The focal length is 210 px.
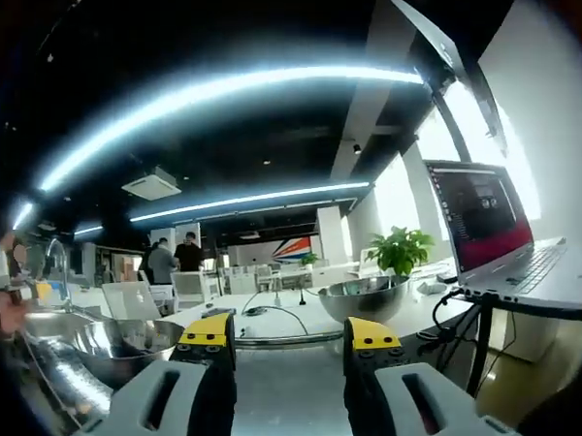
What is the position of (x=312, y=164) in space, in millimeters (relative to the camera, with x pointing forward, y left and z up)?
(4096, -446, 1103)

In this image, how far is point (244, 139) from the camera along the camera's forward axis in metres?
3.020

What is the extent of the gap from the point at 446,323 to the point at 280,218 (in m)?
5.690

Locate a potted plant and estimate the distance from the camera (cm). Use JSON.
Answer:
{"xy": [401, 249], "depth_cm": 86.1}

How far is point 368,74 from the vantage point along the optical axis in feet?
5.201

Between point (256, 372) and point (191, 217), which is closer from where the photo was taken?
point (256, 372)

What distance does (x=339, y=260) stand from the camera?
553.1 centimetres

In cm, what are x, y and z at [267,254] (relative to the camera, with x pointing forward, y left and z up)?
(574.6, 67.4, -103.2)

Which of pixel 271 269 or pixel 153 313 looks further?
pixel 271 269

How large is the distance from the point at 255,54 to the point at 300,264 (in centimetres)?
405.3

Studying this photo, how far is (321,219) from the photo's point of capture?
5.980 meters

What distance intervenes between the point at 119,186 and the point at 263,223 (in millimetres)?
3988

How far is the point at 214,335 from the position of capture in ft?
0.257

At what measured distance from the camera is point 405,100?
7.810ft

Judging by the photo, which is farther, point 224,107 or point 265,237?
point 265,237

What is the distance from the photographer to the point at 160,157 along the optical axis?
2.844 meters

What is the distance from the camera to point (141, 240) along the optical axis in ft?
16.153

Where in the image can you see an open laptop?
[499, 232]

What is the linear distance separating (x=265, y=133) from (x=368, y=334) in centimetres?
323.6
